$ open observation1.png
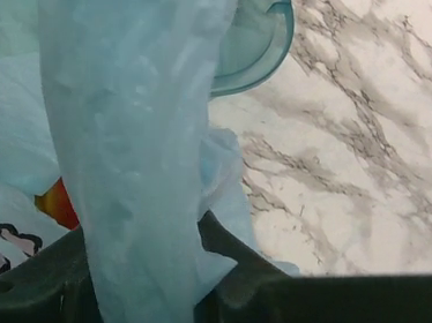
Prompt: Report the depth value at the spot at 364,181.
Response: 43.7 centimetres

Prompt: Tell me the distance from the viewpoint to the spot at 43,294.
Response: 6.7 centimetres

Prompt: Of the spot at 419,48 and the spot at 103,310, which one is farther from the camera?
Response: the spot at 419,48

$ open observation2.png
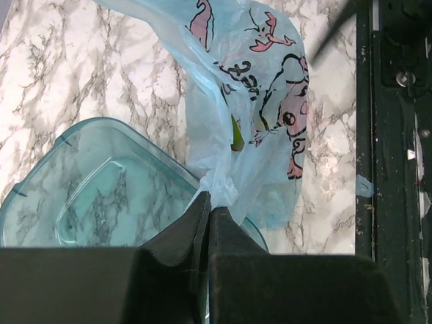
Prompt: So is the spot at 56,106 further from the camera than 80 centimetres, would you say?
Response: no

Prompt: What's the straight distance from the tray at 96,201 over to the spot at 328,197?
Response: 37.9 centimetres

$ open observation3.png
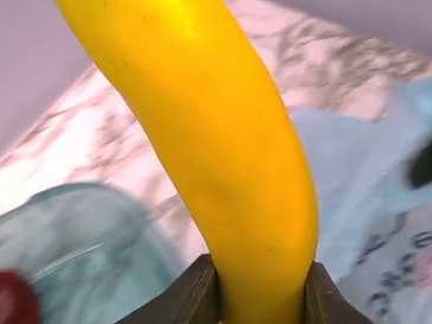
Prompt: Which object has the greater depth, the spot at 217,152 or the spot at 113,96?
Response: the spot at 113,96

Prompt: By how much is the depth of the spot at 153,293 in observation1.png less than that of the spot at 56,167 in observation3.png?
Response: 53.7 centimetres

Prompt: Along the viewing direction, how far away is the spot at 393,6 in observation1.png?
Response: 52.0 centimetres

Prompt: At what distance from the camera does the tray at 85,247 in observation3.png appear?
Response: 54.7 centimetres

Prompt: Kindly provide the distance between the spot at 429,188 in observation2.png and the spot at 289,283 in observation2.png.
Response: 50.7 centimetres

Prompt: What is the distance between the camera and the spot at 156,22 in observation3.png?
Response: 9.4 centimetres

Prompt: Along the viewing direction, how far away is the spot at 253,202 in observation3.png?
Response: 10.8 centimetres

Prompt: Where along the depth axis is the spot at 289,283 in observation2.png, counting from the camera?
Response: 3.0 centimetres

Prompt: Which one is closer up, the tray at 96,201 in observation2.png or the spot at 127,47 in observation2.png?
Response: the tray at 96,201 in observation2.png

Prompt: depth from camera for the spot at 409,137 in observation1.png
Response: 46.5 centimetres

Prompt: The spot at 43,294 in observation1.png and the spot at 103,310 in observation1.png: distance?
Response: 1.9 centimetres

